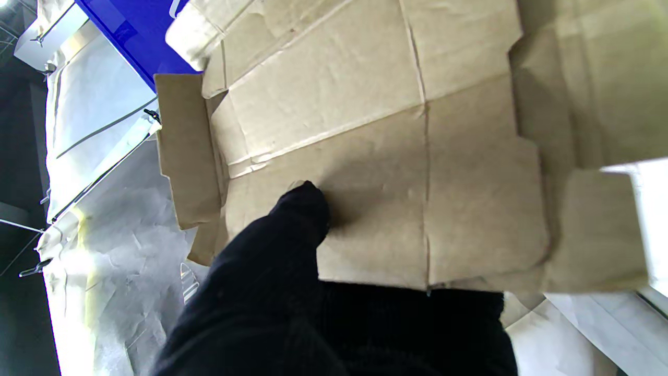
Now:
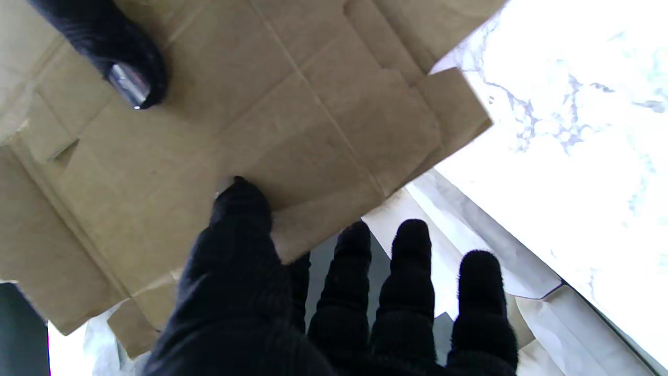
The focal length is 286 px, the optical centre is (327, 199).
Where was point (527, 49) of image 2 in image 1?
out of view
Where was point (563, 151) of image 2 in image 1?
hidden
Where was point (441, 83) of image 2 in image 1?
moved
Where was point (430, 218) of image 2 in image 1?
hidden
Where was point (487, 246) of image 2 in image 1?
hidden
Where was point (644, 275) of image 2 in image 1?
[656, 215]
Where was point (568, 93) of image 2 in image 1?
hidden
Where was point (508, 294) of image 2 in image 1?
hidden
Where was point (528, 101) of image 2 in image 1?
hidden
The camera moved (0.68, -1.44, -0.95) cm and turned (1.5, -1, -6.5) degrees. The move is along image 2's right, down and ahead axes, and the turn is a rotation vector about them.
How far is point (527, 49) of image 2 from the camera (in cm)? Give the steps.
In image 1: out of view, so can't triangulate
Depth ≈ 20.8 cm
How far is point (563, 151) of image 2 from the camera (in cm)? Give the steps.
In image 1: hidden, so can't triangulate
Depth ≈ 24.0 cm
